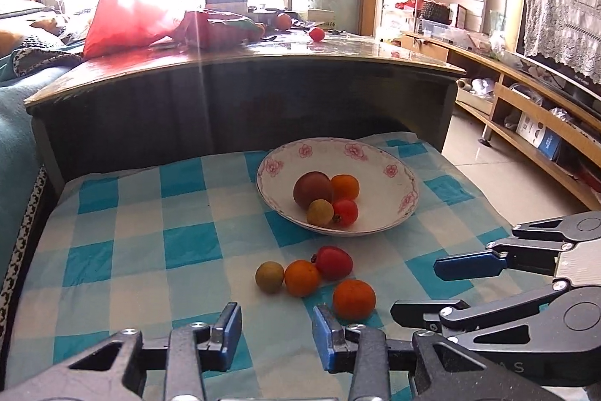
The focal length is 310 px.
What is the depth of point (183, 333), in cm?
9.6
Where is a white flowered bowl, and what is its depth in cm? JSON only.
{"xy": [393, 193], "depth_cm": 34.5}
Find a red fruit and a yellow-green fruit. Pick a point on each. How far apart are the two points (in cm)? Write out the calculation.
Red fruit: pixel (334, 263), depth ≈ 26.5 cm
Yellow-green fruit: pixel (269, 277), depth ≈ 25.9 cm
Gap in the image plane ≈ 5.7 cm
Depth gap = 26.5 - 25.9 = 0.6 cm
Distance = √(gap in the image plane² + depth gap²) = √(5.7² + 0.6²) = 5.7 cm
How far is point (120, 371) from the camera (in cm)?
6.8
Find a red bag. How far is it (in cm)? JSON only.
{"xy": [125, 16], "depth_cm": 47.9}
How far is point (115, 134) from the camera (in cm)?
34.5
